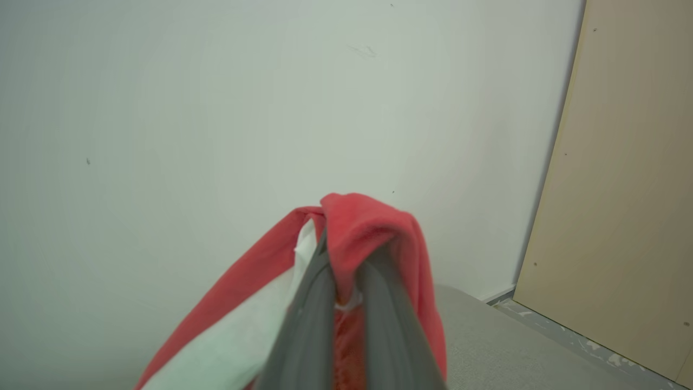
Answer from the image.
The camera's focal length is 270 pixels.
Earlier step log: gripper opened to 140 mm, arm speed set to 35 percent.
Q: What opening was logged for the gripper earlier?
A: 140 mm
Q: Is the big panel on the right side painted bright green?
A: No, it's tan
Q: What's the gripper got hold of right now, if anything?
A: A red and white cloth
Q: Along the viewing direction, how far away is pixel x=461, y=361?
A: 38.6 centimetres
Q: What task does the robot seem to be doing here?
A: Lifting or handling a piece of fabric
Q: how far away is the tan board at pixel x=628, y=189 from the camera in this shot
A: 76.0 centimetres
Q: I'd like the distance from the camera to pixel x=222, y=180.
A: 45.8 centimetres
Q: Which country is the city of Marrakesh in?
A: Morocco
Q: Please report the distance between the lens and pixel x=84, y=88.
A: 33.5 centimetres
